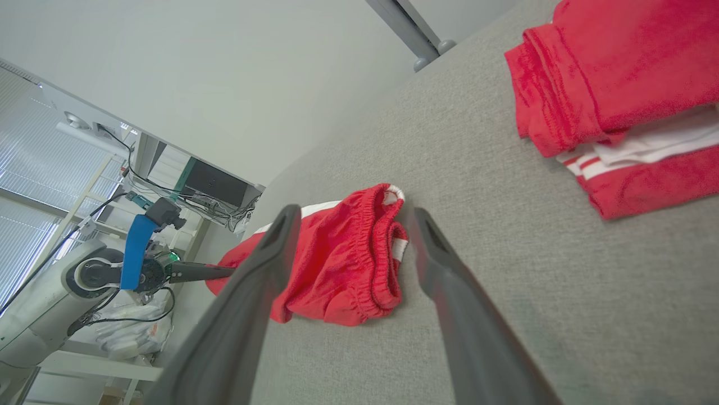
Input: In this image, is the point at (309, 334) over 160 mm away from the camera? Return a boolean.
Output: True
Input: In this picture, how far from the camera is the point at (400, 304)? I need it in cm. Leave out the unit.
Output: 23.6
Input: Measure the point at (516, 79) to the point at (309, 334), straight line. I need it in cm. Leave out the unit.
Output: 32.1
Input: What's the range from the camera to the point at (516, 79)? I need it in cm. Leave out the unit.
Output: 21.9
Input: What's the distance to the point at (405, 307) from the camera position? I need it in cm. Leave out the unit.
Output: 23.0
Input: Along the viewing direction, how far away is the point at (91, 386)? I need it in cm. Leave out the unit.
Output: 209.6
